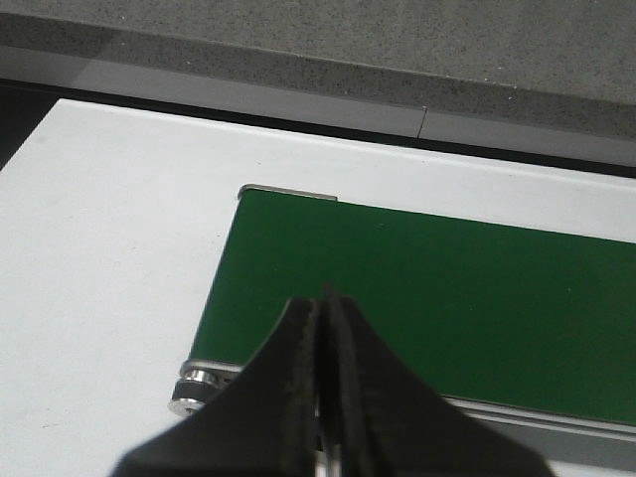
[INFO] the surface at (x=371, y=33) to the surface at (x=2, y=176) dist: 401 millimeters
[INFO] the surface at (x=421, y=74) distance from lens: 488 millimeters
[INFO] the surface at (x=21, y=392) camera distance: 339 millimeters
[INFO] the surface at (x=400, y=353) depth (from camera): 312 millimeters
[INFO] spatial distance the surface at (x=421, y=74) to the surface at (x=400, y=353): 293 millimeters
